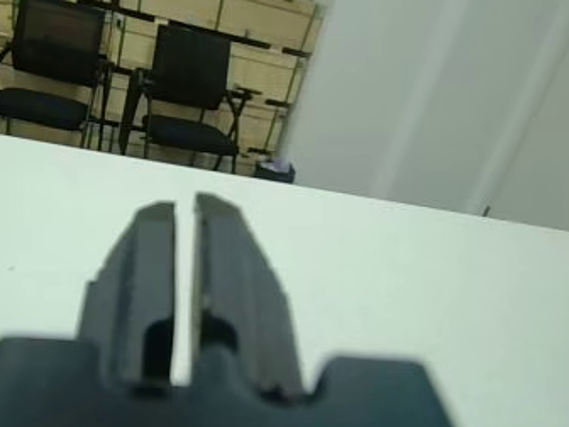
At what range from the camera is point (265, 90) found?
303.1 centimetres

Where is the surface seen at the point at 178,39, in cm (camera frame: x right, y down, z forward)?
(-52.7, -86.7, 251.5)

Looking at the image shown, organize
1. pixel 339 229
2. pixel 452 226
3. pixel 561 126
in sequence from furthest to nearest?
pixel 561 126
pixel 452 226
pixel 339 229

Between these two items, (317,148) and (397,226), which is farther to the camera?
(317,148)

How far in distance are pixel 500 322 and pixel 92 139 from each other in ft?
8.49

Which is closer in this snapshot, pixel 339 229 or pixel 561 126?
pixel 339 229

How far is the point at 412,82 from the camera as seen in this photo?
9.338ft

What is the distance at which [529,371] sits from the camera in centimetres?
37.7

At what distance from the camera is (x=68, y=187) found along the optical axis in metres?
0.45

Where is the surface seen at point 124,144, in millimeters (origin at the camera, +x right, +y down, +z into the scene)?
(-826, -364, 2536)

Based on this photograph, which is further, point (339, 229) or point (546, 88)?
point (546, 88)

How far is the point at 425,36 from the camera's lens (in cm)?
278.4

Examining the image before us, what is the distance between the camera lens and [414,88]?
2.86 metres

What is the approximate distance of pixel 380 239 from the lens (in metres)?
0.56

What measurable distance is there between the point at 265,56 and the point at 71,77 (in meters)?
1.09

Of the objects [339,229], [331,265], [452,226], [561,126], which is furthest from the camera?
[561,126]

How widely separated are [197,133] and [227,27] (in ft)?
2.59

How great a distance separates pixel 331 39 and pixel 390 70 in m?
0.35

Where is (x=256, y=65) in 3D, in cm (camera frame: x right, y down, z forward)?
(-16.8, -85.0, 297.8)

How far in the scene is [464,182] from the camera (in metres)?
2.98

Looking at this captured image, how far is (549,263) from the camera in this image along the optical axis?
2.153 ft

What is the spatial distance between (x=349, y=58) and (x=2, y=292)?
2.75 meters

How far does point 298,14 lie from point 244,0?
312mm
